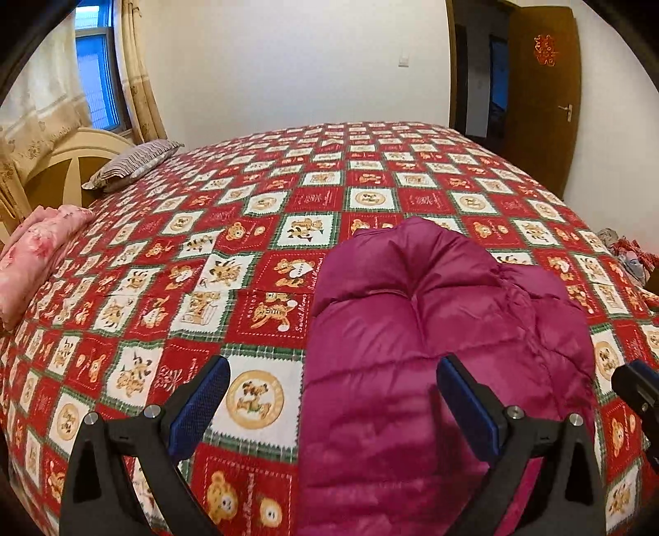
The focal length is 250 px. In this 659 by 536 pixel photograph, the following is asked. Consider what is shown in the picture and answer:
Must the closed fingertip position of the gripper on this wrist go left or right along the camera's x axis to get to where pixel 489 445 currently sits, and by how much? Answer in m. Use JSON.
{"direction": "right", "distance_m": 0.051}

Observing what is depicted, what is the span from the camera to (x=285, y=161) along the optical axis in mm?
618

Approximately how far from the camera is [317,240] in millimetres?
337

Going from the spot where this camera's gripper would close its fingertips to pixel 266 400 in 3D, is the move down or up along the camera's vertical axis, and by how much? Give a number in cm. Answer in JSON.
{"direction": "down", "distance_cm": 5.8}

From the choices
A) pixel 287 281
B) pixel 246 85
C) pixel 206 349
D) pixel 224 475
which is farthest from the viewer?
pixel 246 85

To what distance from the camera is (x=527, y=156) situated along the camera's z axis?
174.7 cm

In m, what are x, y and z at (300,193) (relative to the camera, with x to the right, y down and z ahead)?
(-0.058, -0.164, 0.440)

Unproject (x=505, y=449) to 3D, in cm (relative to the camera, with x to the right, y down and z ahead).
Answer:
(5.0, 4.7, 5.0)

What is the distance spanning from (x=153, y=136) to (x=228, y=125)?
615mm

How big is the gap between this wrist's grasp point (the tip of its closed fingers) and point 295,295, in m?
0.14

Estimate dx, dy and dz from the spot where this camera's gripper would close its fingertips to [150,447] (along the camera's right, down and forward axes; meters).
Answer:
(-0.051, 0.011, -0.083)

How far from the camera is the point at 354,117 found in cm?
159.5

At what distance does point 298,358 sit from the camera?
213mm

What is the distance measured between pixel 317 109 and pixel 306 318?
1.83 meters

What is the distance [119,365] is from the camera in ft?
0.69

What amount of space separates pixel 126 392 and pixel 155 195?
65.3 centimetres

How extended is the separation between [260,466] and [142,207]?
72.3 centimetres

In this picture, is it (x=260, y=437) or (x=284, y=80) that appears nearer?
(x=260, y=437)

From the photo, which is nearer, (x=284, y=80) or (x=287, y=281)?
(x=287, y=281)

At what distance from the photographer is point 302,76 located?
1.35 metres

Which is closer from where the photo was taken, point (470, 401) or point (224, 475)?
point (470, 401)

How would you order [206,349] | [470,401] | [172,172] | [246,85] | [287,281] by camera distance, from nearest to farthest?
[470,401] < [206,349] < [287,281] < [172,172] < [246,85]

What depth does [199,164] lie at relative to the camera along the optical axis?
771mm

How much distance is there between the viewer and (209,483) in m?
0.14

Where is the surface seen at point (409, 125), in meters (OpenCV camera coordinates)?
(0.337, -0.693, 0.928)

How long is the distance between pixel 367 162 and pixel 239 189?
298mm

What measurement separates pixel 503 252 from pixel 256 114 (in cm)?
189.3
